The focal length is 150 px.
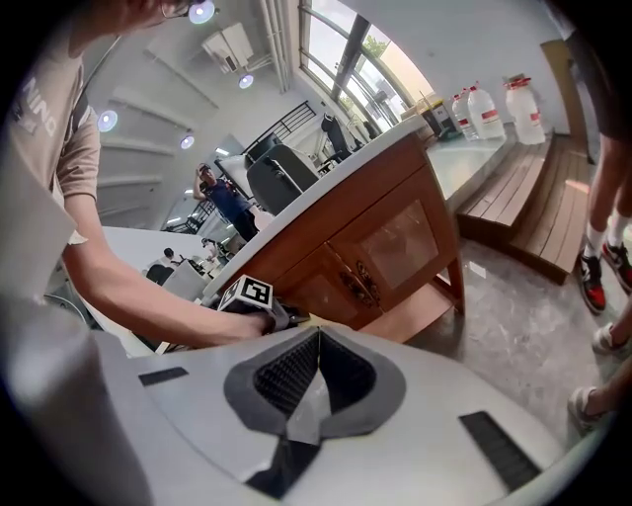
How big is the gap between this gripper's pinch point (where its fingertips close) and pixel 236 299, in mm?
171

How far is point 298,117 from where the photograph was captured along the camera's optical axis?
15.660 feet

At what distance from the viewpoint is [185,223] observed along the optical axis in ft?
18.02

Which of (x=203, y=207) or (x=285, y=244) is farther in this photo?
(x=203, y=207)

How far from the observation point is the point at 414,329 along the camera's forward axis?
50.0cm

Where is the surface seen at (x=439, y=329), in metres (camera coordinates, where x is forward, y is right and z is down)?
(0.516, 0.547, 0.345)

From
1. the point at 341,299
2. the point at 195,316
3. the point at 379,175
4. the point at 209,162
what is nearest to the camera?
the point at 195,316

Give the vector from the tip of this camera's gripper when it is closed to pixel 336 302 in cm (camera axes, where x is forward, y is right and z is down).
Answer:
(25.6, 5.1, 7.2)

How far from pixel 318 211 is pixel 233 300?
0.704 feet

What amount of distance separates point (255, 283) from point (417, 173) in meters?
0.40

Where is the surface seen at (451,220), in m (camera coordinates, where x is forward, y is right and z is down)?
(0.302, 0.342, -0.084)

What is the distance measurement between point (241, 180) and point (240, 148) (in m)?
6.00

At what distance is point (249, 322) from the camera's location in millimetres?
210

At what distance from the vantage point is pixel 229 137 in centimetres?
468.5

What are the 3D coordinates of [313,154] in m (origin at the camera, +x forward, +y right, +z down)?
(5.634, -0.228, -4.209)

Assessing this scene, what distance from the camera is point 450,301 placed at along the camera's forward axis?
46.3 centimetres

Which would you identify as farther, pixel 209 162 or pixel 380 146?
pixel 209 162

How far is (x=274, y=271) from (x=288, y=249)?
61 mm

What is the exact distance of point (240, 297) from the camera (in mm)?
219

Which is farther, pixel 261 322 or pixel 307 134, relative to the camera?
pixel 307 134

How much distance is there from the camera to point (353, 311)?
0.38 metres

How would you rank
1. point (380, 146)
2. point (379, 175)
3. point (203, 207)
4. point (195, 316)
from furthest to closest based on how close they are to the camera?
point (203, 207) > point (379, 175) > point (380, 146) > point (195, 316)

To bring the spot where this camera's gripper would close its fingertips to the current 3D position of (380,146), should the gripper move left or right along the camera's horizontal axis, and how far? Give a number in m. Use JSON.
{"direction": "right", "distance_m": 0.116}

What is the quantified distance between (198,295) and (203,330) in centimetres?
157.7

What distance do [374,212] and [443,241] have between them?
226 millimetres

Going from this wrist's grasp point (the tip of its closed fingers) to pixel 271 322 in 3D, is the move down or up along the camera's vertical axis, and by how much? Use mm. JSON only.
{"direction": "down", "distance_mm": 68}

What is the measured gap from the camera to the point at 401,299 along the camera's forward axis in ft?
1.24
